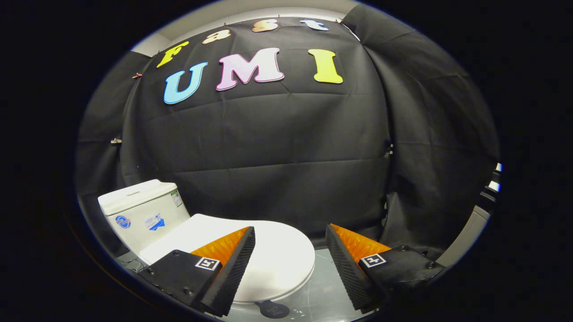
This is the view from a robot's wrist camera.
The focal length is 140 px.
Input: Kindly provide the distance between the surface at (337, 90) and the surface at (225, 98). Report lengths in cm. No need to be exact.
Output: 58 centimeters
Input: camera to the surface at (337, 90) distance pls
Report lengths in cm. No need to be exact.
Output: 63 centimeters
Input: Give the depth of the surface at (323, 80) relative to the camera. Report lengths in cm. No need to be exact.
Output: 61 centimeters
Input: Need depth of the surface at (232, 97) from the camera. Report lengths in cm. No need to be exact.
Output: 62 centimeters
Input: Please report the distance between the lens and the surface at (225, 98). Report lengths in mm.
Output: 615 millimeters
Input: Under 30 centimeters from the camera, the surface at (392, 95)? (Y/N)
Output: N
